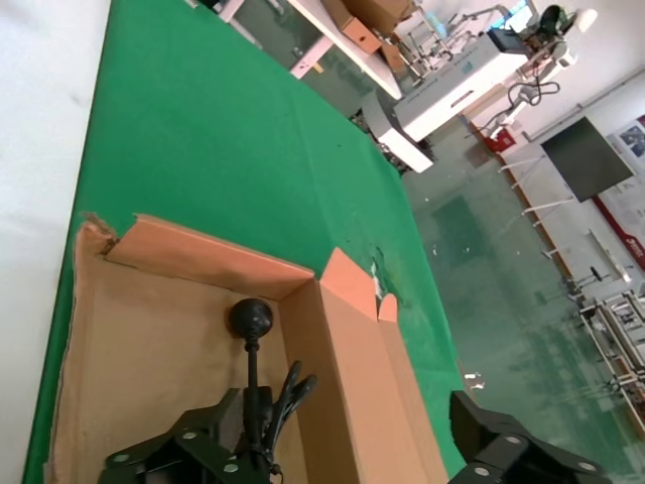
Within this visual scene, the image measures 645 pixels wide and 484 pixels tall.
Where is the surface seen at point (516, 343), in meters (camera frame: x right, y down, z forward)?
(1.736, 0.893, 3.551)

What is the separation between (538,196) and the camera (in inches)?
255.82

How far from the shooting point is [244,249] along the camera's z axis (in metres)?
0.32

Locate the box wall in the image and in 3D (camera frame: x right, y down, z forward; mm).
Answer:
(343, 353), at (17, 99, 360)

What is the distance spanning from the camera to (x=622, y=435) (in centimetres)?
447.7

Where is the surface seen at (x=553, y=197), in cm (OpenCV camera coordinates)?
(370.7, -76.8, 634.0)

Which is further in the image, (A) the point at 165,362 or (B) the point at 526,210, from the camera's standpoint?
(B) the point at 526,210

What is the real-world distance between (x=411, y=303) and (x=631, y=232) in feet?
21.77

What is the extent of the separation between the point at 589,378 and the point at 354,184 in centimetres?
541.6

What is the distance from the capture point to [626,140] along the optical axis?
601.7cm

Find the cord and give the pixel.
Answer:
[292,394]

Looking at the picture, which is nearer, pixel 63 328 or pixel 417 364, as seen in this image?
pixel 63 328

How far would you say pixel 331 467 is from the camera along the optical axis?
0.31m

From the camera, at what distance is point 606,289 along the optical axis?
219.80 inches

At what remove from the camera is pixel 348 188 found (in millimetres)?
671

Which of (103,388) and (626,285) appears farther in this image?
(626,285)

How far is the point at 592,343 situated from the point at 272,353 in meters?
6.62

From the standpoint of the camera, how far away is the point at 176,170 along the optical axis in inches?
15.07

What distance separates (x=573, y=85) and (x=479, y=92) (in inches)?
185.50
